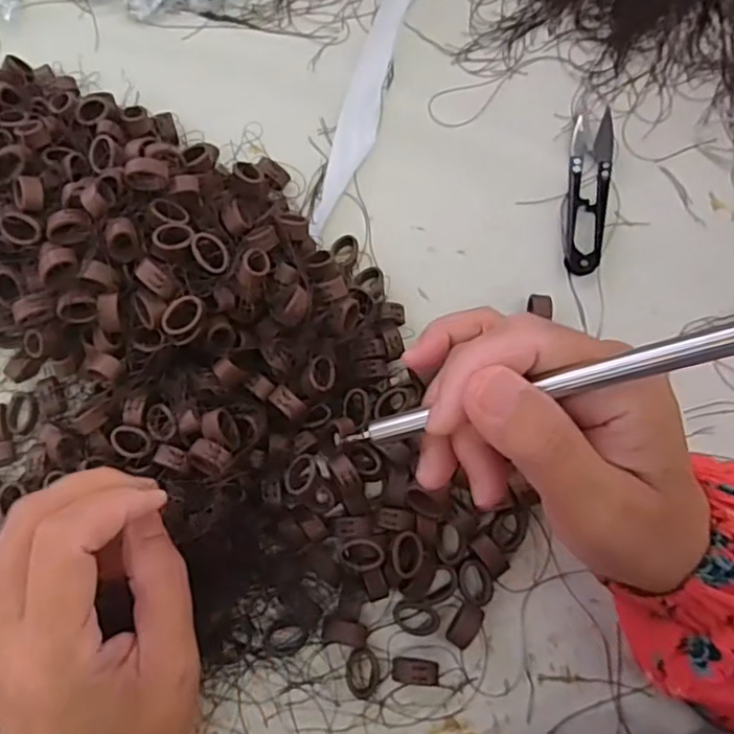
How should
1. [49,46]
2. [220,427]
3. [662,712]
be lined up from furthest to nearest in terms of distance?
[49,46], [662,712], [220,427]

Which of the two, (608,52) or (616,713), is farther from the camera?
(608,52)

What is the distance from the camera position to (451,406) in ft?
0.697

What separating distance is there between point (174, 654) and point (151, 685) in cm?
1.2

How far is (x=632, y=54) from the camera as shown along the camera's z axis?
39.7 centimetres

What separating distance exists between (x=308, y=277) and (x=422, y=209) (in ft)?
0.302

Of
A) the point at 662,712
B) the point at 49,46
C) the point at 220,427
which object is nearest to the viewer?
the point at 220,427

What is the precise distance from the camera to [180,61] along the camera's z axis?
0.375m

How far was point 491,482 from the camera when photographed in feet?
0.769

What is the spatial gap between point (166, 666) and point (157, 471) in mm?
94

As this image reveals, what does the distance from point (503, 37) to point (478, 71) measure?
28 millimetres

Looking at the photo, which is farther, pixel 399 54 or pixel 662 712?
pixel 399 54

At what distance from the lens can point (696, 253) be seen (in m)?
0.375

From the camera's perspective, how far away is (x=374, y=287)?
14.04 inches

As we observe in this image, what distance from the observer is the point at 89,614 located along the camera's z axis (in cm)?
20.5

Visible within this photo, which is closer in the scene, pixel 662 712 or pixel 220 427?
pixel 220 427

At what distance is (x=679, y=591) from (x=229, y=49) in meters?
0.362

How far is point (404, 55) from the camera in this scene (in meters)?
0.385

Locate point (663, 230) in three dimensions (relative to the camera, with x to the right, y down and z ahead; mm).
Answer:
(162, -77, 375)

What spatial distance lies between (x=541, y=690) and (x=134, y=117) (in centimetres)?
34.8

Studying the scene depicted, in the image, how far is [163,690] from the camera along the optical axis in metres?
0.225

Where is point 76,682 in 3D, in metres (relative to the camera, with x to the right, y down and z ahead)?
(-0.090, 0.097, 0.197)

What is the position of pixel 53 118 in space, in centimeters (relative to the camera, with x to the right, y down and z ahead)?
(-17.0, -13.5, 32.1)
